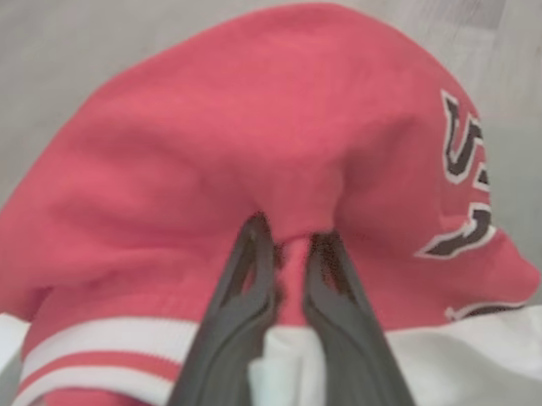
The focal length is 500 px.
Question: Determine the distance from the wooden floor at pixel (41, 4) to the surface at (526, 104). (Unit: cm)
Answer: 109.7 cm.

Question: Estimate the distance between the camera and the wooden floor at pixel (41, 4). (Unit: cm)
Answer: 119.9 cm.

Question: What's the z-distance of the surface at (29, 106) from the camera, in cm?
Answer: 94.8 cm.

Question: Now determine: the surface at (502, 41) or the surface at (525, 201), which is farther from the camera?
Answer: The surface at (502, 41).

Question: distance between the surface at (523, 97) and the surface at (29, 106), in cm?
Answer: 90.7 cm.

